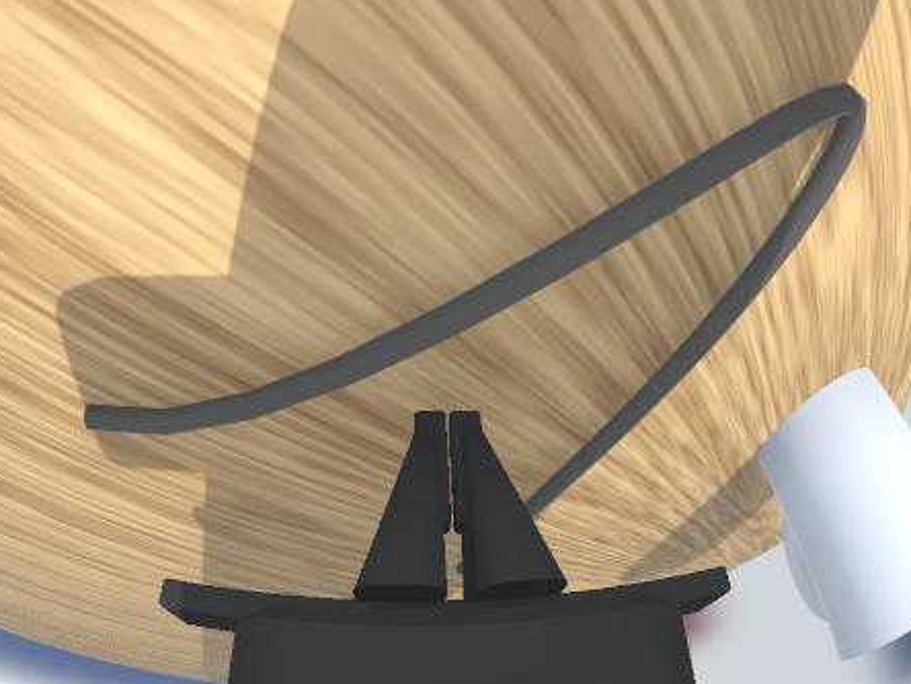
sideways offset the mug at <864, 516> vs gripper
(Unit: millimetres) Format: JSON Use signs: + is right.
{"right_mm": 164}
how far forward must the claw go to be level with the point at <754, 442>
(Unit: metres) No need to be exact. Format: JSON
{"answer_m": 0.02}
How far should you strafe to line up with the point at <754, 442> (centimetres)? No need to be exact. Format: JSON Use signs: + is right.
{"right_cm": 14}
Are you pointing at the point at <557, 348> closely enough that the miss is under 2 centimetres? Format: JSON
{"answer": false}
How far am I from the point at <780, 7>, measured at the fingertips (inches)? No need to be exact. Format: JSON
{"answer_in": 5}
